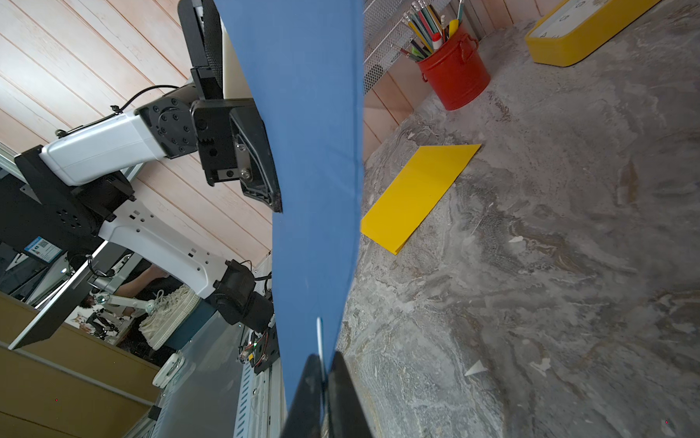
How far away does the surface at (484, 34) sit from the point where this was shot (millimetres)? Estimated at 666 millimeters.
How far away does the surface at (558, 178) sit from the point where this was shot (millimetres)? Estimated at 304 millimeters.
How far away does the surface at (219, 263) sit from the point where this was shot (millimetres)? Estimated at 463 millimeters.
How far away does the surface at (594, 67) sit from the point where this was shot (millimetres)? Estimated at 364 millimeters.
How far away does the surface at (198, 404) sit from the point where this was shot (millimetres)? Estimated at 563 millimeters.
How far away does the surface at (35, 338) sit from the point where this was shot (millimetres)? Estimated at 678 millimeters.
